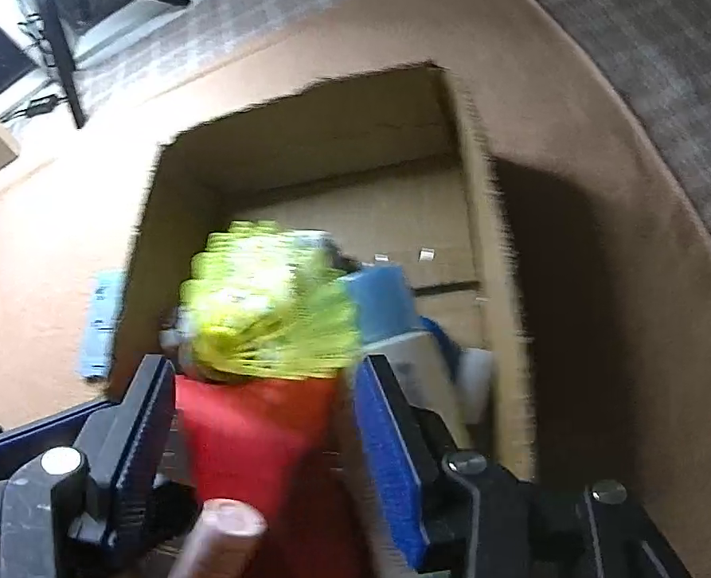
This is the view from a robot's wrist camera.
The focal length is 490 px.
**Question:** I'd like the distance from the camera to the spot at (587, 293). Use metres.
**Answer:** Roughly 0.203 metres

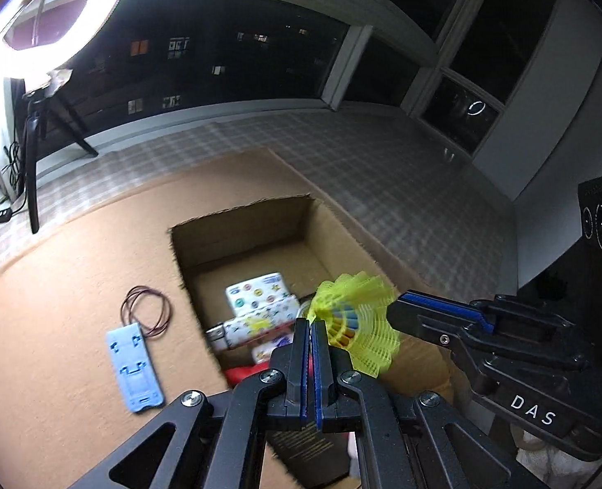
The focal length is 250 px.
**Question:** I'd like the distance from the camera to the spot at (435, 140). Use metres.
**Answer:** Roughly 1.019 metres

